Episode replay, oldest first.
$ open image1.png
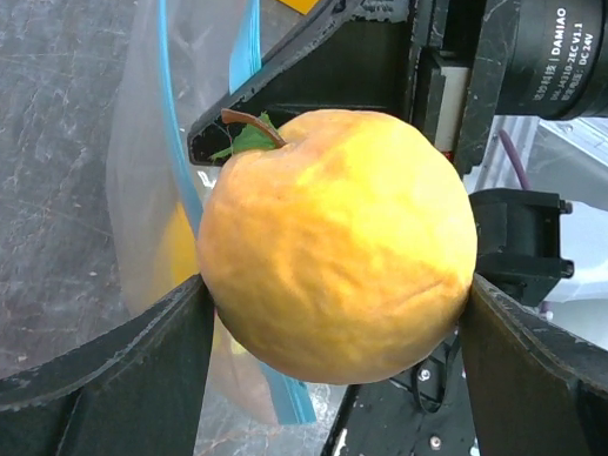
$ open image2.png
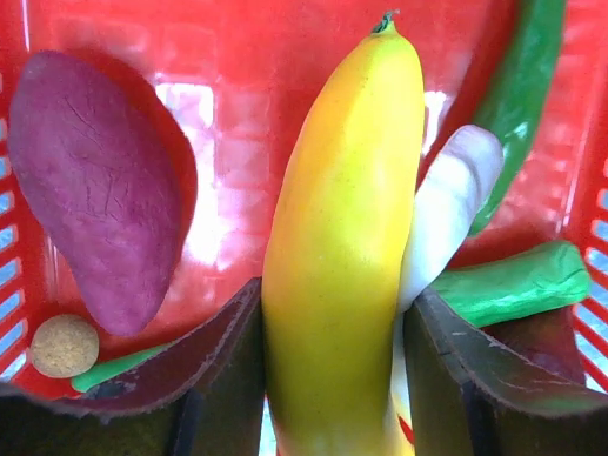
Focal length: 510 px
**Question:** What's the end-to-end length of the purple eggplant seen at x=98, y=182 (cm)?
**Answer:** ~10 cm.

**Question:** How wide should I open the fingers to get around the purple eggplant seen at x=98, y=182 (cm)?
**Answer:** ~5 cm.

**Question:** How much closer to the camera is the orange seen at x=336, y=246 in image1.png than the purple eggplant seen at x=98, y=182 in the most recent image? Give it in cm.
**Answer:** 8 cm.

